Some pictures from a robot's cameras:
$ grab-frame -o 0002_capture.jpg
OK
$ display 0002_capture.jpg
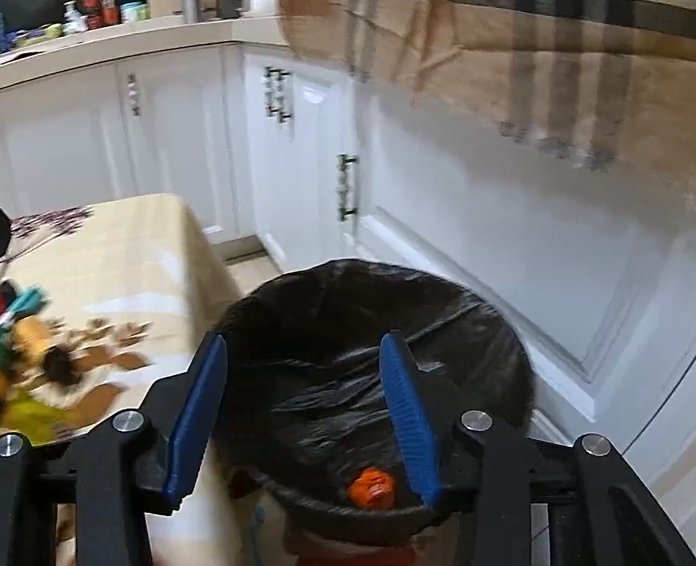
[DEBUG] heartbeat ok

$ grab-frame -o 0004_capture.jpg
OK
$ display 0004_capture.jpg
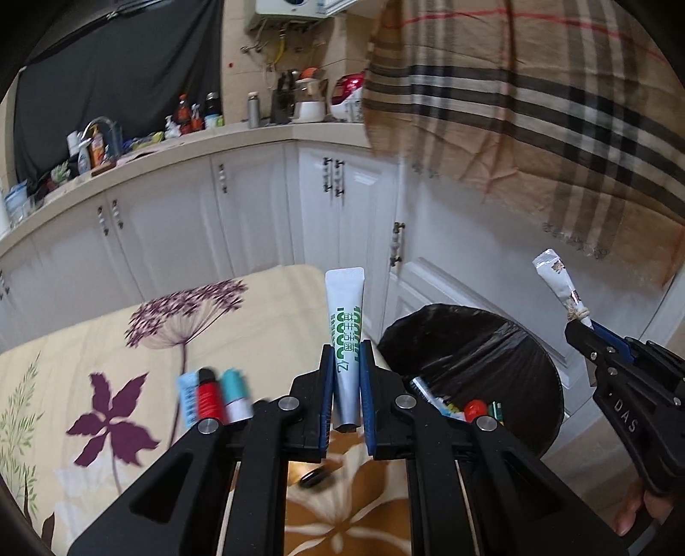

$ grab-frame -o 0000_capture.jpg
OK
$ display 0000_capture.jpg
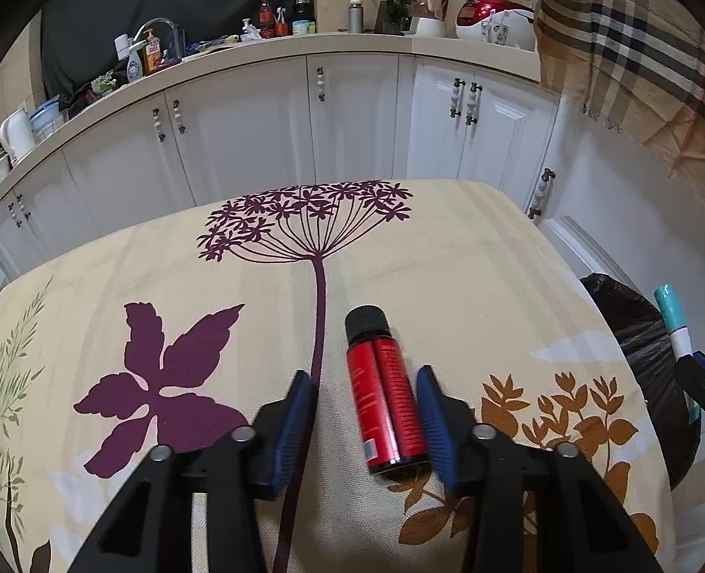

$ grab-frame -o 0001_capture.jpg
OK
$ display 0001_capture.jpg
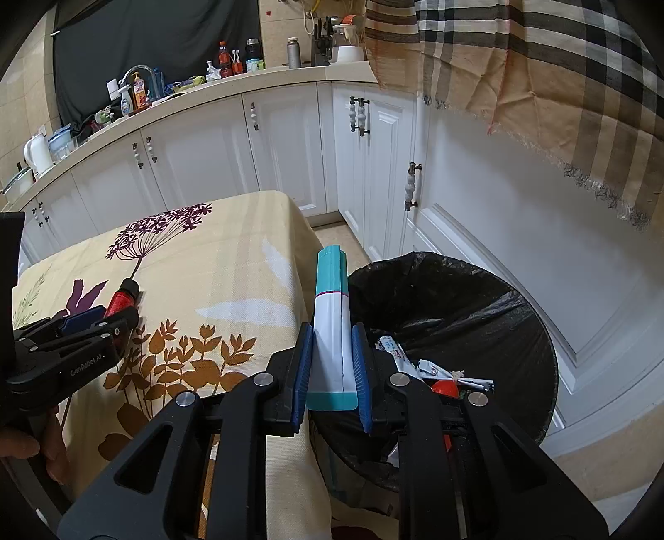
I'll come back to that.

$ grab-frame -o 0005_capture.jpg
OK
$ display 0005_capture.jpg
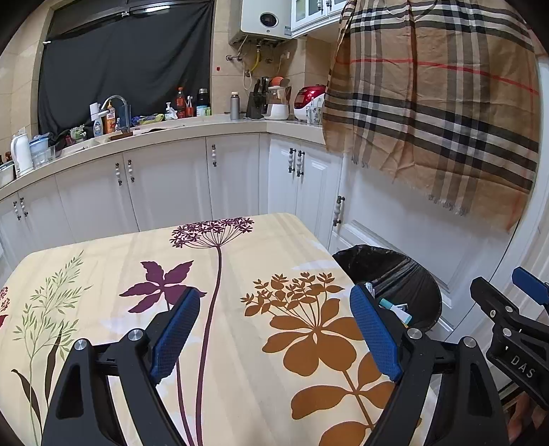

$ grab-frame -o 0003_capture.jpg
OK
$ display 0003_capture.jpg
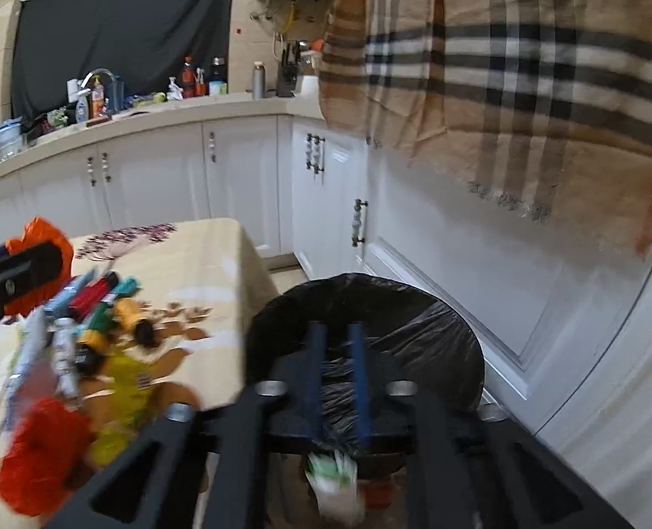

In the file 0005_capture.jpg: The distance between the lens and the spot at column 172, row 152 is 38.0 inches.
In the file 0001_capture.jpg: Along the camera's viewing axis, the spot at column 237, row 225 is 10.0 inches out.
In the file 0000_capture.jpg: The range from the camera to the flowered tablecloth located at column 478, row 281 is 6.4 inches.
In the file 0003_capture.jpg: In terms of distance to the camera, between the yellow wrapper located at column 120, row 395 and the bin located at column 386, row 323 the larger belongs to the bin.
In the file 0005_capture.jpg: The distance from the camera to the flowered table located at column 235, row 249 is 14.5 inches.
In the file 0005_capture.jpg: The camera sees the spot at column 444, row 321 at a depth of 16.6 inches.
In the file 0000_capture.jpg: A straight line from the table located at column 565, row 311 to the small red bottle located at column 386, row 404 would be 5.1 inches long.
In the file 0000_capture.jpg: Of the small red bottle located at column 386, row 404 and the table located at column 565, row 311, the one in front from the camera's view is the small red bottle.
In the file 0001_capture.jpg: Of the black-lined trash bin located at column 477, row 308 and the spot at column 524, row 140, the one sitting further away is the black-lined trash bin located at column 477, row 308.
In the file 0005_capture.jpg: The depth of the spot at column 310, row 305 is 10.4 inches.
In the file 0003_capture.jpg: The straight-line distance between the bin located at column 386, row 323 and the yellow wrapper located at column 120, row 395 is 14.3 inches.
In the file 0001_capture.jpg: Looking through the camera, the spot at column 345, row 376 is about 4.2 inches away.
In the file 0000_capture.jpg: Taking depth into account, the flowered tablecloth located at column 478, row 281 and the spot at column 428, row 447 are 4.3 inches apart.
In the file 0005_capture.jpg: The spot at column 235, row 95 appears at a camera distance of 53.5 inches.
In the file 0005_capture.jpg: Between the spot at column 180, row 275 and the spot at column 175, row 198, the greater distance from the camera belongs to the spot at column 175, row 198.
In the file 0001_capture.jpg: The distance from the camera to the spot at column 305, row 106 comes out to 34.1 inches.
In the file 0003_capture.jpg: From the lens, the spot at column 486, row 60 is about 9.2 inches away.
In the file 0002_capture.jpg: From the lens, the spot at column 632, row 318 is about 12.0 inches away.
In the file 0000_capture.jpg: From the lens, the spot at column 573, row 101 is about 12.5 inches away.
